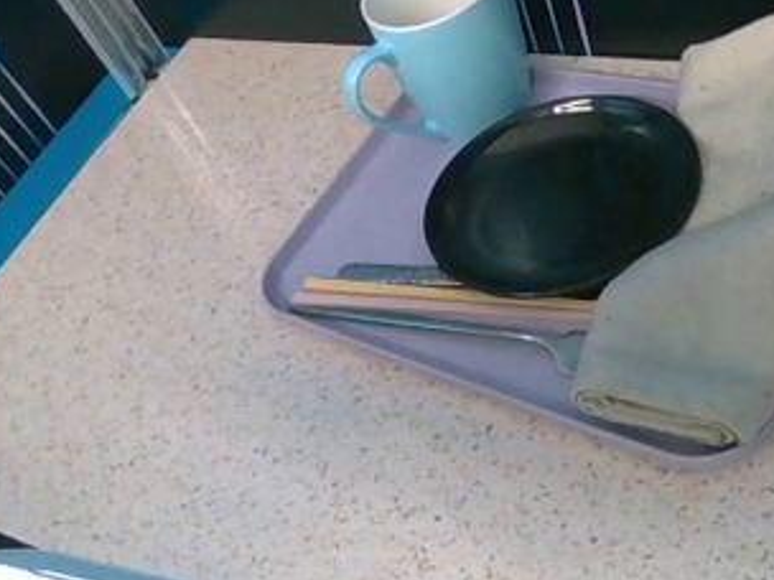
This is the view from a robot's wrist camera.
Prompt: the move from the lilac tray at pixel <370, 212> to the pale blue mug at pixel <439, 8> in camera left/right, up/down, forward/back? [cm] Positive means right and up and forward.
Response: [4.0, 11.7, -2.8]

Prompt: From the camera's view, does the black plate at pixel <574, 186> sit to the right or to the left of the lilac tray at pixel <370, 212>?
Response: right

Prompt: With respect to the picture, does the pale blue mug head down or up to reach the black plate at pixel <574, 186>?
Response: down

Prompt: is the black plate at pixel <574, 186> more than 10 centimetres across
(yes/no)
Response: yes

